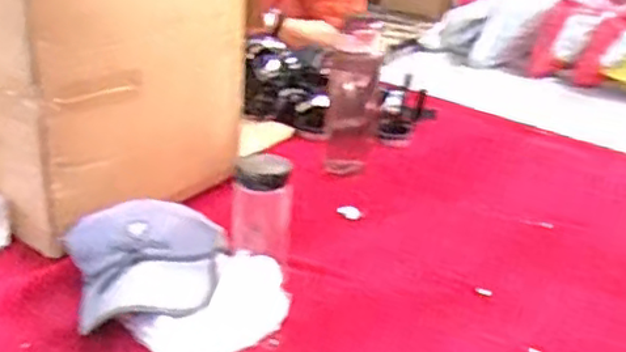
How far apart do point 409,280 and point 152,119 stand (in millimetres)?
401

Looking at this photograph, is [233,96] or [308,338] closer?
[308,338]

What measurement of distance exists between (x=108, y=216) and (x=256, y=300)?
21.8cm

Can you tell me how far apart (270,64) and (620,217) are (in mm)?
709

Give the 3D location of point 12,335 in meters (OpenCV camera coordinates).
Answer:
(-0.353, 0.189, 0.809)

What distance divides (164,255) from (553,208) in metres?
0.693

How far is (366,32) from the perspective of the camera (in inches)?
47.39

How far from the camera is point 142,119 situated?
3.156 ft

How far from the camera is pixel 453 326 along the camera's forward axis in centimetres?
90.6

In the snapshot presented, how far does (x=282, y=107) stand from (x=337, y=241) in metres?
0.503

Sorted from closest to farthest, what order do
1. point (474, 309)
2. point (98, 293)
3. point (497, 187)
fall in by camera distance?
1. point (98, 293)
2. point (474, 309)
3. point (497, 187)

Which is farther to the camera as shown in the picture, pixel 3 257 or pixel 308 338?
pixel 3 257

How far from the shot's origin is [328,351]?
0.836 m

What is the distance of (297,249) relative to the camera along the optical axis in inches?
40.26

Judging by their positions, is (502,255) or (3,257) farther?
(502,255)

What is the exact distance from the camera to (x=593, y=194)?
135.6 centimetres

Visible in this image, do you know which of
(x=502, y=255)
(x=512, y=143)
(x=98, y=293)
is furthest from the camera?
(x=512, y=143)

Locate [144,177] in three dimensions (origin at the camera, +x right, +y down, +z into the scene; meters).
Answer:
(-0.237, 0.001, 1.012)

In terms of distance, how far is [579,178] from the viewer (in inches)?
56.97

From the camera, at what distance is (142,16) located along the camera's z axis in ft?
2.981

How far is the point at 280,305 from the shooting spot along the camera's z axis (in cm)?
85.5

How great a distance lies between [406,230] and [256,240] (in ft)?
0.965

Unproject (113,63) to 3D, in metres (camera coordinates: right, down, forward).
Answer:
(-0.253, -0.145, 0.909)
